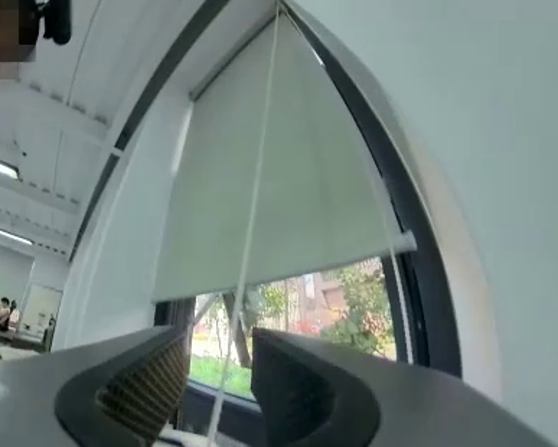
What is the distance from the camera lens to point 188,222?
663 millimetres

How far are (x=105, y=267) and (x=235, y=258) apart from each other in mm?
431

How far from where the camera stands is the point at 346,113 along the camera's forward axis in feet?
1.377

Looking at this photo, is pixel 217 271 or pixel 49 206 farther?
pixel 49 206

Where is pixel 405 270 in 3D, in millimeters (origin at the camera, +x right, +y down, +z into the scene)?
(187, 67, 311)

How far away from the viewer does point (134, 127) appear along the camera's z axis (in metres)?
1.504

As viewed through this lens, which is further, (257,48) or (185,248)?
(257,48)

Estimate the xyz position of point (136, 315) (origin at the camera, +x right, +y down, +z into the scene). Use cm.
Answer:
(-43.7, 29.8, 55.9)

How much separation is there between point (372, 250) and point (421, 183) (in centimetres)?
11.7

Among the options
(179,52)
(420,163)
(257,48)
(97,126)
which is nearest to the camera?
(420,163)

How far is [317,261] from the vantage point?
360 millimetres

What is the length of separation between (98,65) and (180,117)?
0.949 m

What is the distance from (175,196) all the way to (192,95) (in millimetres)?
753

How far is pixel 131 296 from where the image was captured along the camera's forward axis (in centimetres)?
56.7

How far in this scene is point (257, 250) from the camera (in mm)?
448

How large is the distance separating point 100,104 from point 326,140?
77.48 inches

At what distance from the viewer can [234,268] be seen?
0.473 meters

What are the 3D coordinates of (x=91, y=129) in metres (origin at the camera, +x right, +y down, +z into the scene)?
(-1.590, -0.862, 1.364)

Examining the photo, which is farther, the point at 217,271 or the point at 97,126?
the point at 97,126

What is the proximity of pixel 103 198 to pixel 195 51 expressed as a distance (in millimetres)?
2043

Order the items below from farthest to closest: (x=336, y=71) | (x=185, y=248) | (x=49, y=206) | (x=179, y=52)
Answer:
1. (x=49, y=206)
2. (x=179, y=52)
3. (x=185, y=248)
4. (x=336, y=71)

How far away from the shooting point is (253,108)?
0.664 meters

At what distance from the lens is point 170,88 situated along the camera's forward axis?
40.77 inches
